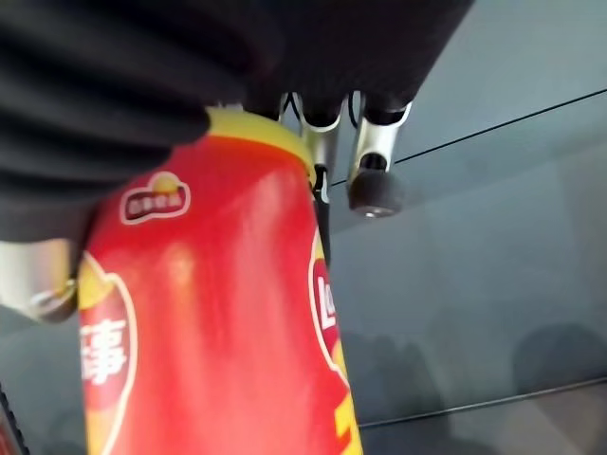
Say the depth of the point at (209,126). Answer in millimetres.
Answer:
about 65 millimetres
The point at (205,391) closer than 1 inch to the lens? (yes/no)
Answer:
no
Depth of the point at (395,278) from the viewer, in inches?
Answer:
about 12.0 inches
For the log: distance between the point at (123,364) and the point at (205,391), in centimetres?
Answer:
about 1.9 centimetres
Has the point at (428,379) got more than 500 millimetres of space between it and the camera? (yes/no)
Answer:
no
